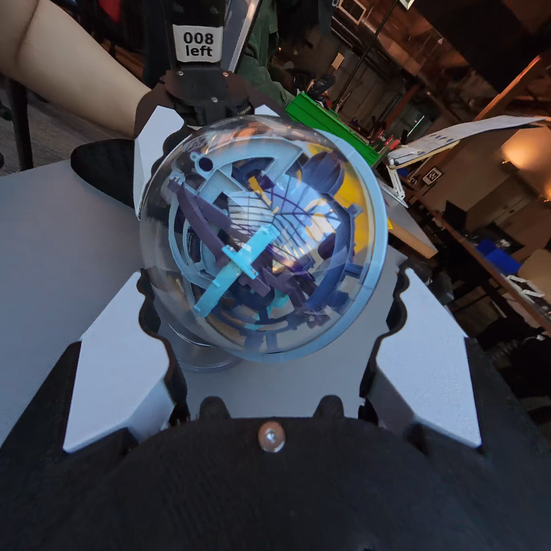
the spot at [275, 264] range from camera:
11.1 centimeters
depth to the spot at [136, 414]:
5.8 centimeters
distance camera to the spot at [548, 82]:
421.7 centimeters
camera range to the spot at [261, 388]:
20.3 centimeters
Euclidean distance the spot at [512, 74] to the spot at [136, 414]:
611.6 centimeters
